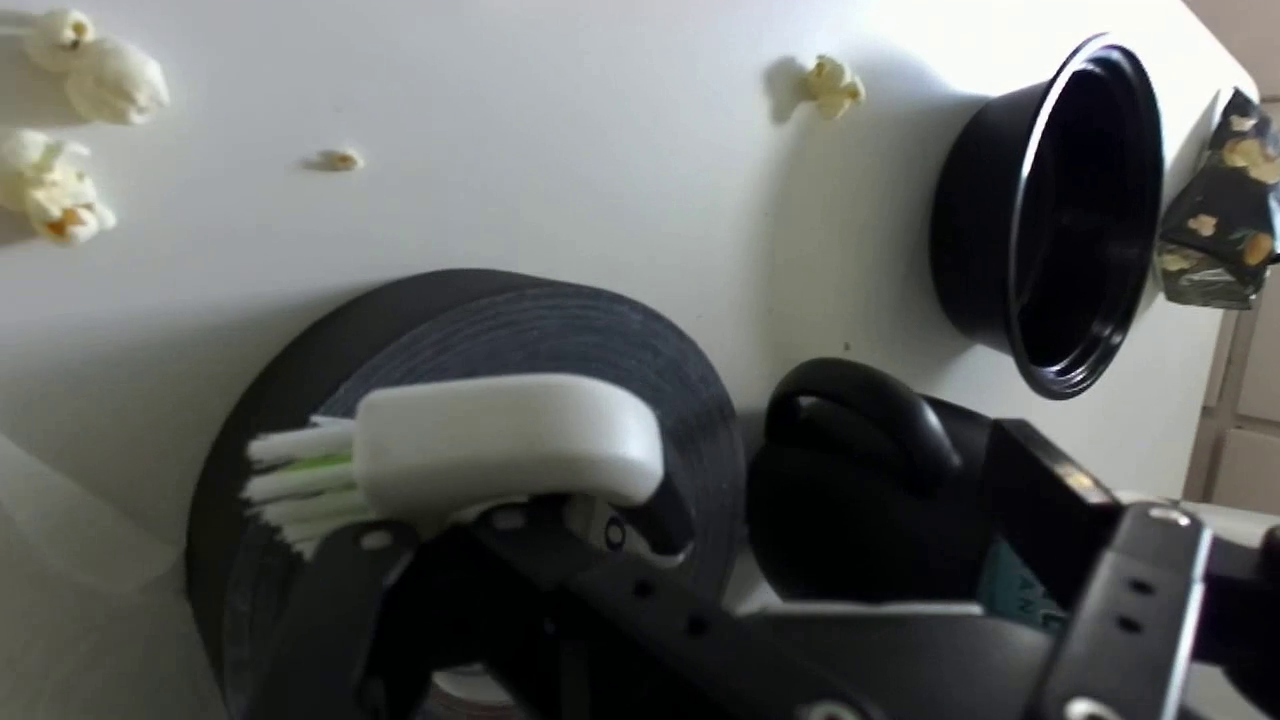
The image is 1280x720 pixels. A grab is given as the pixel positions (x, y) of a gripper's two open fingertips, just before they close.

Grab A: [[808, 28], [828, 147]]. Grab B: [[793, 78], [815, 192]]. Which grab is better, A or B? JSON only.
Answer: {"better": "A", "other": "misses"}

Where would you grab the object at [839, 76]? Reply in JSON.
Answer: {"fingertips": [[787, 121], [863, 60]]}

